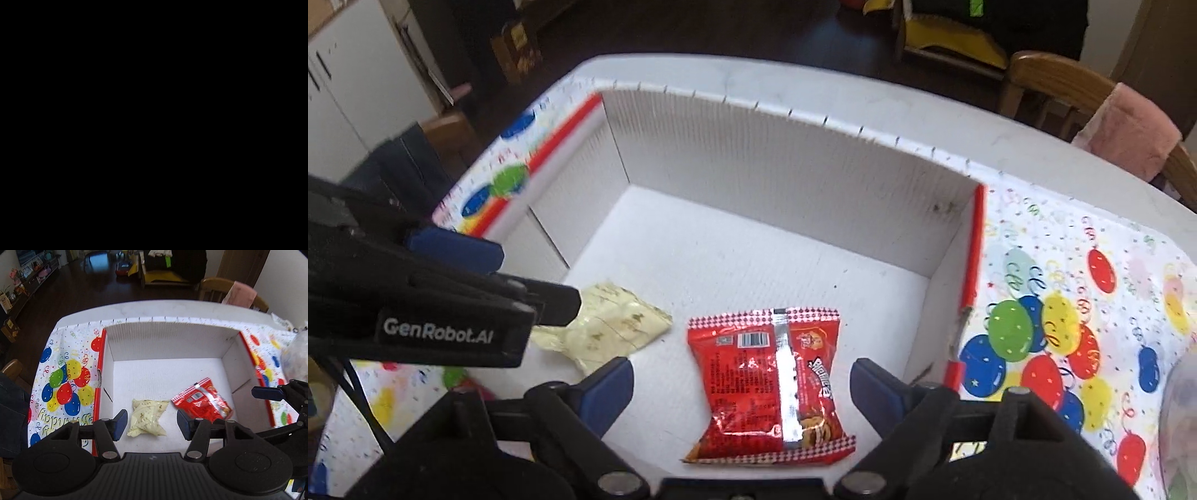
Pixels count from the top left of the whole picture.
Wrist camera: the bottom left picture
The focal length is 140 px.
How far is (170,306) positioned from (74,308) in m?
1.68

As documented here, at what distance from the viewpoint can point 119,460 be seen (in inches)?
2.32

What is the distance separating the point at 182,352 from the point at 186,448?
0.676 ft

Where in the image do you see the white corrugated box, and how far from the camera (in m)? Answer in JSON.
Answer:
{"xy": [169, 340], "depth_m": 0.283}

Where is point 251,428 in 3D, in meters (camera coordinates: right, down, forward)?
(0.197, 0.100, 0.225)

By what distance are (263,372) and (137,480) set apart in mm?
455

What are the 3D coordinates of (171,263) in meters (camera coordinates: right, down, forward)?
(0.233, -1.367, 1.299)

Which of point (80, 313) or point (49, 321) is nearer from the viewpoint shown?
point (80, 313)

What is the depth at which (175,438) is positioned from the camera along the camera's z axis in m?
0.26

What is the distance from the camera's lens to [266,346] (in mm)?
395

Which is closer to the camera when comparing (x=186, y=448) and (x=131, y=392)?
(x=186, y=448)

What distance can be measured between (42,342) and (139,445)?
5.547 feet

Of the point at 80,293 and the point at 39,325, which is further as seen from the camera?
the point at 80,293

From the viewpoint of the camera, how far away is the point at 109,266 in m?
2.19

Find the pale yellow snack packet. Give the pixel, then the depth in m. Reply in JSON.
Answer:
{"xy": [147, 417], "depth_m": 0.233}

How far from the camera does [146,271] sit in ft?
4.68

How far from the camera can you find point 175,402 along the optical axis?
11.07 inches

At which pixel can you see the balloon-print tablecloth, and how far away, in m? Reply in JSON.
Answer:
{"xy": [65, 388], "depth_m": 0.288}

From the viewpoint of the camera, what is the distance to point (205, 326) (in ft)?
0.83

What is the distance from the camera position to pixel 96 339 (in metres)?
0.35
